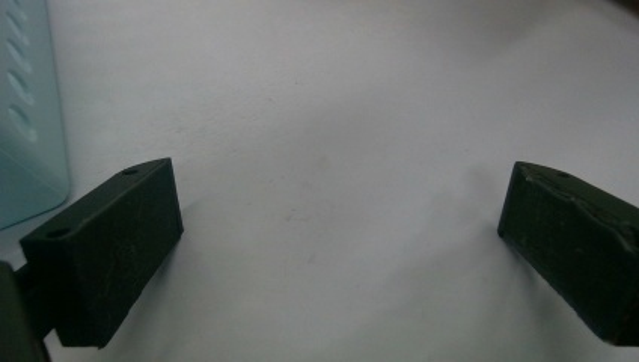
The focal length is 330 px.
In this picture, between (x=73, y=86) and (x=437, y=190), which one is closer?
(x=437, y=190)

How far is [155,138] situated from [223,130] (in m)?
0.024

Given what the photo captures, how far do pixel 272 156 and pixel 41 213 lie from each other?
71mm

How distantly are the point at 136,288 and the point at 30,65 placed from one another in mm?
92

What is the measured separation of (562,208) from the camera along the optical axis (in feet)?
0.221

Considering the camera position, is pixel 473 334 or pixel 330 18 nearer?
pixel 473 334

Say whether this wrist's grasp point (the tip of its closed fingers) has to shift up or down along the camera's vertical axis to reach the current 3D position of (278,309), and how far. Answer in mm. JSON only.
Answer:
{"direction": "down", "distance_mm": 32}

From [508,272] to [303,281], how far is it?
0.191 feet

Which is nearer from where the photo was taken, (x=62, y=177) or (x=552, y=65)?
(x=62, y=177)

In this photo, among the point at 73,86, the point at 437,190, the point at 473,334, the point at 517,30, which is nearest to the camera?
the point at 473,334

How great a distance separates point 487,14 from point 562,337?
14.4cm

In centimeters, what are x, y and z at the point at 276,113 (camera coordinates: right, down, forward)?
(-1.6, -2.5, 12.1)

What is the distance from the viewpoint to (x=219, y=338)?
0.269 ft

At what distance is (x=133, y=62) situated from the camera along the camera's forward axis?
0.135 meters

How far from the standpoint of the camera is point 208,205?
10.1 centimetres

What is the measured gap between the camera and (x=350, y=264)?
9.2 centimetres

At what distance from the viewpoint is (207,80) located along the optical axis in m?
0.130

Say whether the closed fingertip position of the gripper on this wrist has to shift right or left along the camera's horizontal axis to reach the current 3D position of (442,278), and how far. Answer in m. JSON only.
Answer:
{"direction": "right", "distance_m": 0.024}

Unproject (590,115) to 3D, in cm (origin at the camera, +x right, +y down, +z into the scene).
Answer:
(10.5, -2.5, 12.5)

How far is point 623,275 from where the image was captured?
0.181ft

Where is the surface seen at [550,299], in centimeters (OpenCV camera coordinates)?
(6.3, 3.2, 8.9)

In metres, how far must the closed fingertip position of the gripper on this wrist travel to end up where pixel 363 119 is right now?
0.027

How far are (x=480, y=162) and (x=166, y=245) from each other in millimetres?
101

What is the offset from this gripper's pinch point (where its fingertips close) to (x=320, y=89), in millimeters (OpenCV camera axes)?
(-10, -38, 17)

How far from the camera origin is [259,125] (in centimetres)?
11.8

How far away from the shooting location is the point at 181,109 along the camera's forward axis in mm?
121

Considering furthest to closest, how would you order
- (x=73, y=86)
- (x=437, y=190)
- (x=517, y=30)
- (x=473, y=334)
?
(x=517, y=30), (x=73, y=86), (x=437, y=190), (x=473, y=334)
